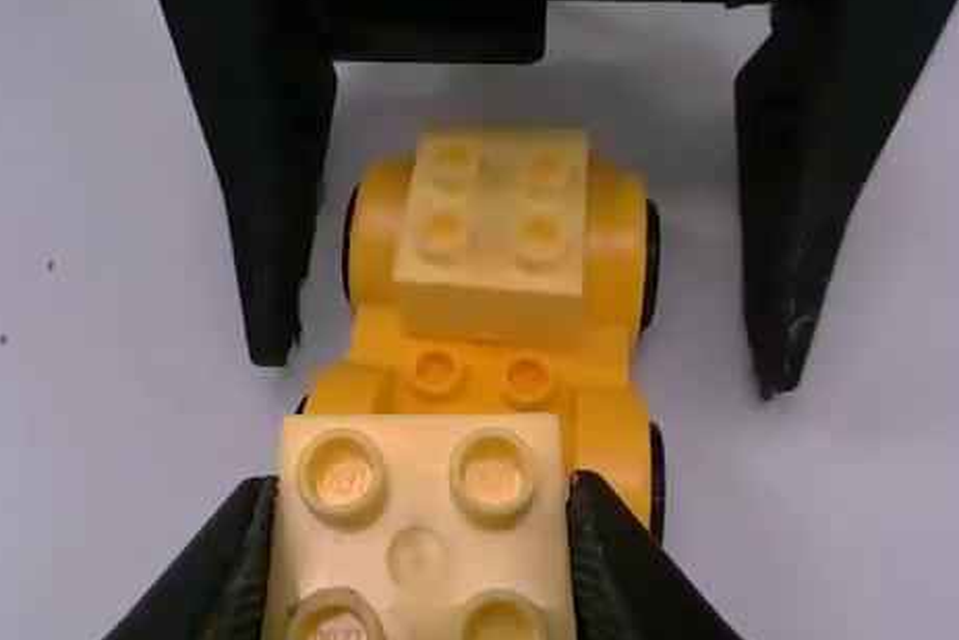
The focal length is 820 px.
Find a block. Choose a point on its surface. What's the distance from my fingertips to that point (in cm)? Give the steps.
Where the fingertips would meet: pixel (424, 522), depth ~ 9.5 cm
Block: pixel (419, 566), depth ~ 8.6 cm
Forward = object depth - fingertip depth = 8.6 - 9.5 = -0.9 cm
Right of the fingertips ~ -0.1 cm
Down from the fingertips ~ 0.1 cm
Straight-line distance = sqrt(forward**2 + right**2 + down**2) = sqrt((-0.9)**2 + (-0.1)**2 + 0.1**2) = 0.9 cm
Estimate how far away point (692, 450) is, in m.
0.155
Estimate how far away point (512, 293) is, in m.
0.136
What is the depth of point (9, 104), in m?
0.233
